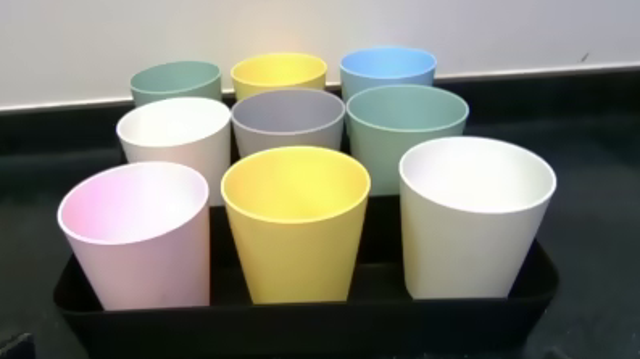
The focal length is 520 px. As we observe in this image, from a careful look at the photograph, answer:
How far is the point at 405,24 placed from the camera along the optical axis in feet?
1.535

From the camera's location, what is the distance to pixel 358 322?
0.262 meters

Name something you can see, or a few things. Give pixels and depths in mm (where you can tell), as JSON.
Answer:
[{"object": "yellow cup", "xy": [297, 222], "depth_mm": 234}, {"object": "grey cup", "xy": [289, 119]}, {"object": "pink cup", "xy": [137, 234]}, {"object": "cream cup", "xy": [477, 218], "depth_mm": 237}, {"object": "white cup", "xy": [174, 137]}, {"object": "green cup", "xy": [407, 119]}]

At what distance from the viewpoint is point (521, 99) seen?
0.498 m

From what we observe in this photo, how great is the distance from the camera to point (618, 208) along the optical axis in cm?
40.1

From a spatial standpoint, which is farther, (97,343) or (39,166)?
(39,166)

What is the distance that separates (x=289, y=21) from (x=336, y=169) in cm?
21.6

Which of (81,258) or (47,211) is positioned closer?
(81,258)

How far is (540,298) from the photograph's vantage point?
259 mm

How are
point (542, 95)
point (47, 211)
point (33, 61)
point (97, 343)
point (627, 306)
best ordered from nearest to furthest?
point (97, 343) < point (627, 306) < point (47, 211) < point (33, 61) < point (542, 95)

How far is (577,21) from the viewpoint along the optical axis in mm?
483

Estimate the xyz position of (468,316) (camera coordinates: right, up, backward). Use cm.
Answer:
(7.3, -6.8, -26.5)

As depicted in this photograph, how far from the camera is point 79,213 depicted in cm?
25.0

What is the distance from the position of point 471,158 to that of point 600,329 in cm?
11.9

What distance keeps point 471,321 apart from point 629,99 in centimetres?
34.8

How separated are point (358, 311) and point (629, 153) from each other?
32.9 cm

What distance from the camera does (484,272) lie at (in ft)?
0.841

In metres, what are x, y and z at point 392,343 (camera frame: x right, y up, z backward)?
(0.037, -0.086, -0.275)
